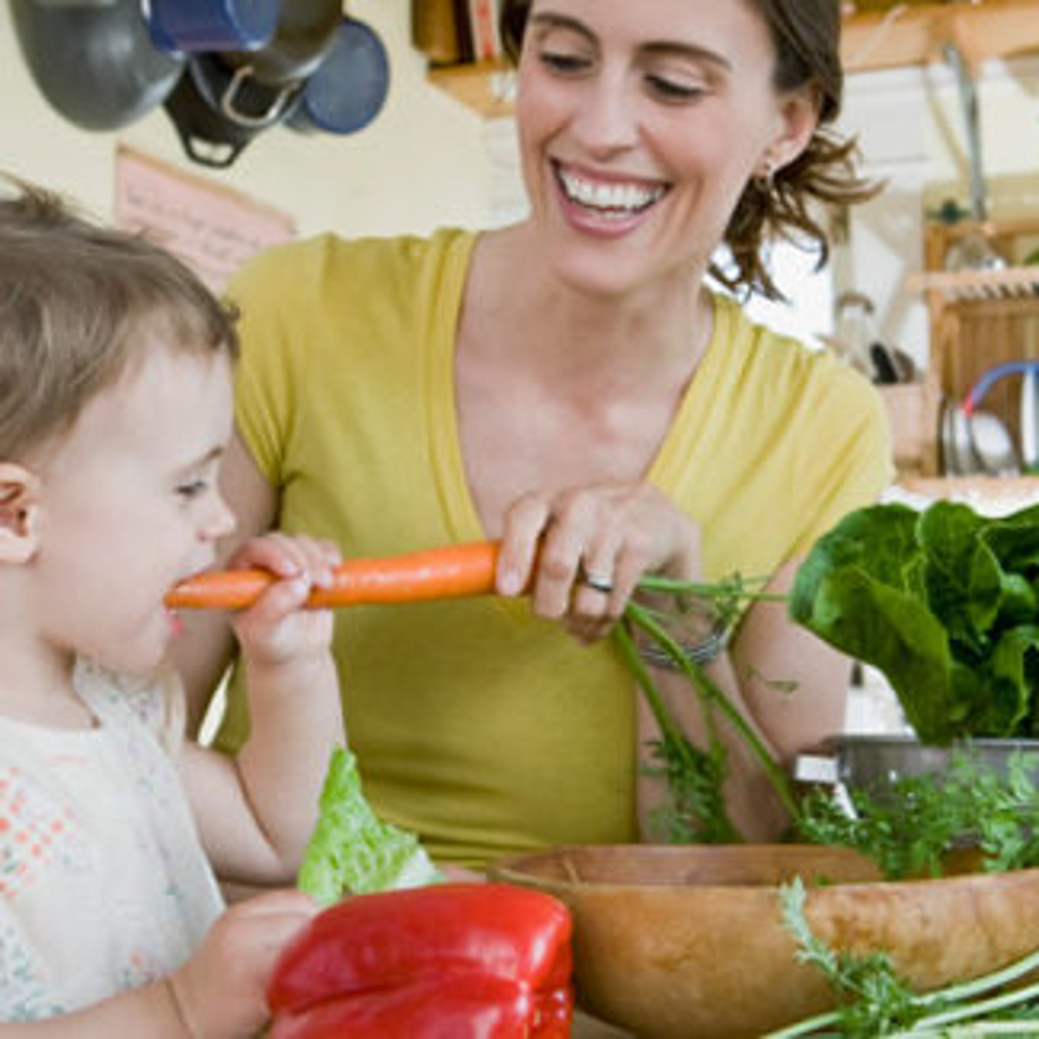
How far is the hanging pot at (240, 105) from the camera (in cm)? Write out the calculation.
Edge pixels: (181, 73), (295, 111)
Real span ≈ 23.8 cm
Span in pixels = √((295 − 181)² + (111 − 73)²) = 120 px
Focal length ≈ 1880 px
Depth = focal length × real span ÷ span in pixels = 1880 × 23.8 ÷ 120 = 372.9 cm
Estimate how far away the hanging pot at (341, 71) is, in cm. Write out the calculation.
Edge pixels: (369, 25), (302, 132)
Real span ≈ 26.8 cm
Span in pixels = √((369 − 302)² + (132 − 25)²) = 126 px
Depth = focal length × real span ÷ span in pixels = 1880 × 26.8 ÷ 126 = 399.9 cm
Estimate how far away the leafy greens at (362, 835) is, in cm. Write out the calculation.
Edge pixels: (343, 747), (343, 900)
Real span ≈ 6.5 cm
Span in pixels = 900 − 747 = 153 px
Depth = focal length × real span ÷ span in pixels = 1880 × 6.5 ÷ 153 = 79.9 cm
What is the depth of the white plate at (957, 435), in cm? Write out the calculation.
Edge pixels: (958, 403), (960, 474)
Real span ≈ 16.3 cm
Span in pixels = √((960 − 958)² + (474 − 403)²) = 71 px
Depth = focal length × real span ÷ span in pixels = 1880 × 16.3 ÷ 71 = 431.6 cm
